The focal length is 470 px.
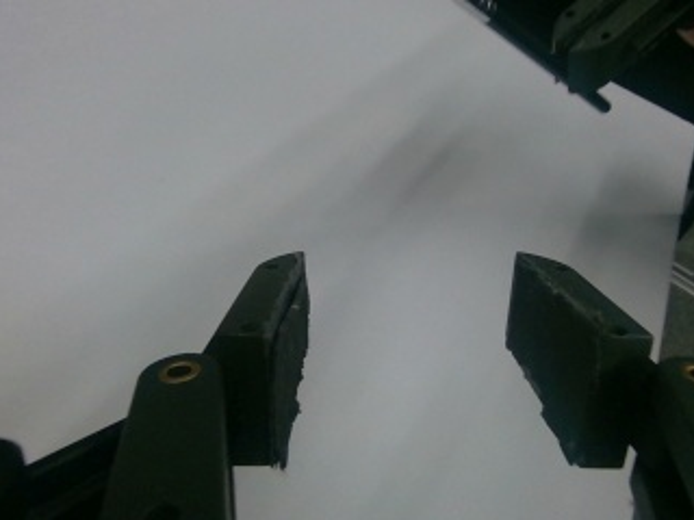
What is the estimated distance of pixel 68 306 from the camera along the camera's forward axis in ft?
0.729

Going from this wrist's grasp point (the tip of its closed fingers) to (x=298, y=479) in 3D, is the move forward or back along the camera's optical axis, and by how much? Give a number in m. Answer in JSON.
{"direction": "forward", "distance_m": 0.087}

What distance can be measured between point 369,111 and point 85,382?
0.841ft

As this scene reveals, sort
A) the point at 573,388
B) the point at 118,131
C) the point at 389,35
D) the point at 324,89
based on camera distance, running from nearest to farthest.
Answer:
1. the point at 573,388
2. the point at 118,131
3. the point at 324,89
4. the point at 389,35

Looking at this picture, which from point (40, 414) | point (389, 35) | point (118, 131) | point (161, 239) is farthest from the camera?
point (389, 35)

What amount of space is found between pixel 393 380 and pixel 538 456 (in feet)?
0.266

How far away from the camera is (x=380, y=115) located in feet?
1.161

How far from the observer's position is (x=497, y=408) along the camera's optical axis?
239 millimetres

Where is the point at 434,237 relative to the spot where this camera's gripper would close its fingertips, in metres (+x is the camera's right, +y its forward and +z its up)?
(0.041, 0.183, 0.022)

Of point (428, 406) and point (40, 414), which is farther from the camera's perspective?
point (428, 406)

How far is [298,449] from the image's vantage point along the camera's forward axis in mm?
207

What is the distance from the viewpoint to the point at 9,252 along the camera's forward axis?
0.759 ft

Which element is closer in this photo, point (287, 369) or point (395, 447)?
point (287, 369)

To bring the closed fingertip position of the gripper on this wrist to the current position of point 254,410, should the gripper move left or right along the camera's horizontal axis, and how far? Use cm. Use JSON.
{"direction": "left", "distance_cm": 2.9}

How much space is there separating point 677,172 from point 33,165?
0.486 metres

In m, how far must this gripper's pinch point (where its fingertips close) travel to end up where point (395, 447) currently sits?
0.131

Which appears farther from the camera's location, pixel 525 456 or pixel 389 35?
pixel 389 35

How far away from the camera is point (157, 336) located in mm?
223

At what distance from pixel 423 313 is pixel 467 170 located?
0.430 feet

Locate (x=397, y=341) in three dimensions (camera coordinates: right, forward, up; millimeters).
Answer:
(27, 249, -43)

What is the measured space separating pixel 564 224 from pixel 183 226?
256 millimetres

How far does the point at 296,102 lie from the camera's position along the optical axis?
34.1 centimetres

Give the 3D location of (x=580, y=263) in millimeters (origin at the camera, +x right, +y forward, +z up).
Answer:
(159, 312, -2)

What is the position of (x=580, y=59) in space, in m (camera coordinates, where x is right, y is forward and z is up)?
(0.080, 0.156, 0.069)

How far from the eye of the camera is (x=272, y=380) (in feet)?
0.242

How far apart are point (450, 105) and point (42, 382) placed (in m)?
0.331

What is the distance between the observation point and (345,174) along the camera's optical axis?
31.1 cm
